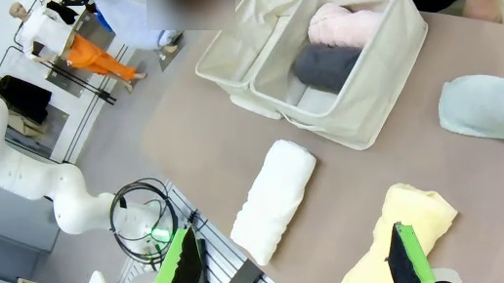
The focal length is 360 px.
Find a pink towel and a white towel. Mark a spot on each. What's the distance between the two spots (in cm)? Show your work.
Pink towel: at (334, 26), depth ≈ 62.1 cm
White towel: at (275, 192), depth ≈ 61.0 cm
Difference in the image plane ≈ 31.3 cm
Depth difference = 62.1 − 61.0 = 1.1 cm
Straight-line distance = √(difference in the image plane² + depth difference²) = √(31.3² + 1.1²) = 31.3 cm
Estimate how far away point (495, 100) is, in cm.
37.9
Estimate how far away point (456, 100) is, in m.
0.496
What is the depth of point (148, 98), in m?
3.271
